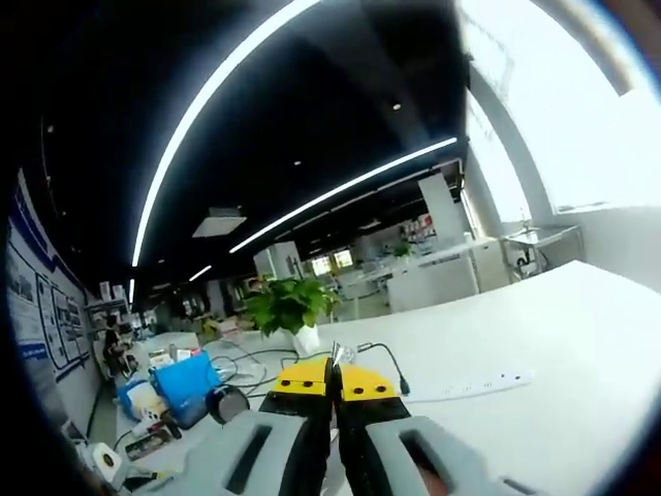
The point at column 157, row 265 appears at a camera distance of 432 centimeters.
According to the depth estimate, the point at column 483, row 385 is 29 centimeters from the camera.
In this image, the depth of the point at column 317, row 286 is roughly 85 centimeters.
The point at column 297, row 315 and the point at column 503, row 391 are 70 centimeters apart.
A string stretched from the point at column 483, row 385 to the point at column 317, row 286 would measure 68 centimeters.
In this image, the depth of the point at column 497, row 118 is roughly 153 centimeters.
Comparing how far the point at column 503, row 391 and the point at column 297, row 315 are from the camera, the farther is the point at column 297, row 315.
